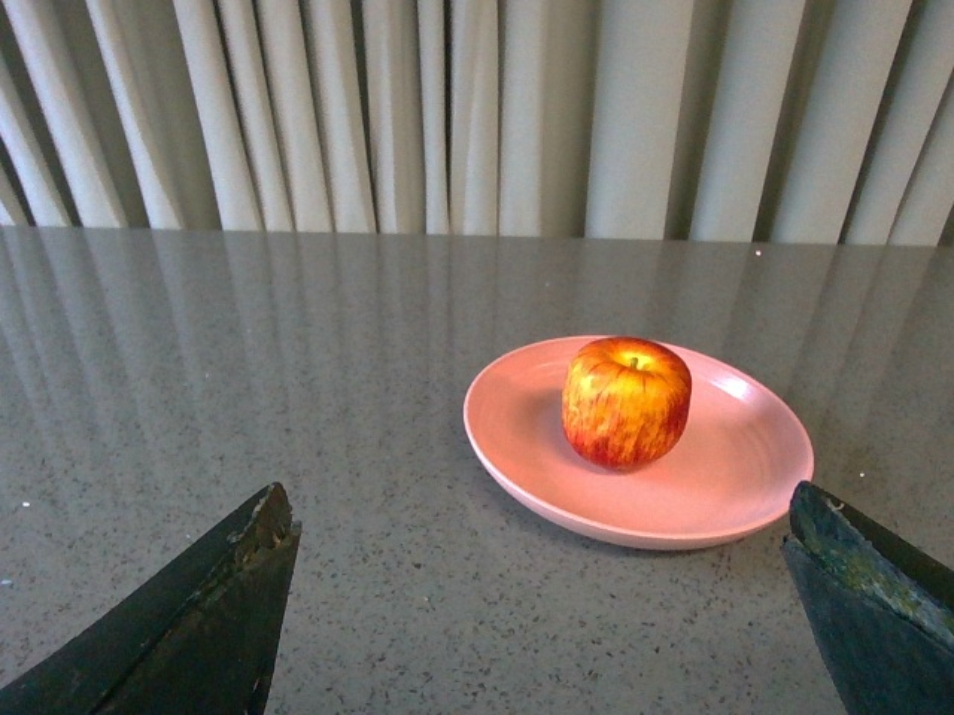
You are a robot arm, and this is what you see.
Given the gripper's current pointing direction, how far ahead of the fingertips is the apple at (625, 401)?
6.8 inches
Side offset from my fingertips to the plate at (737, 486)?
5.3 inches right
Is the plate at (737, 486) still farther away than 2.9 inches along the line the tool tip is pointing? Yes or no?
yes
Is the apple at (625, 401) right of the gripper or left of it?
right
